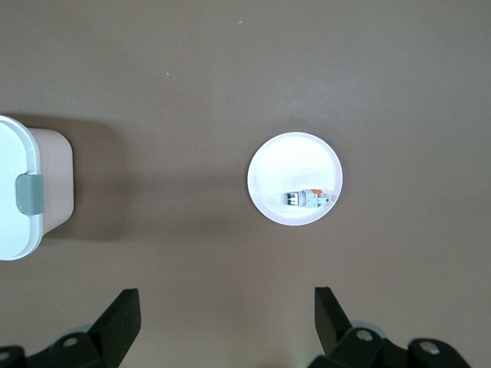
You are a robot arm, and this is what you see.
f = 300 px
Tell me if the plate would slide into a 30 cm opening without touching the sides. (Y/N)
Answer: Y
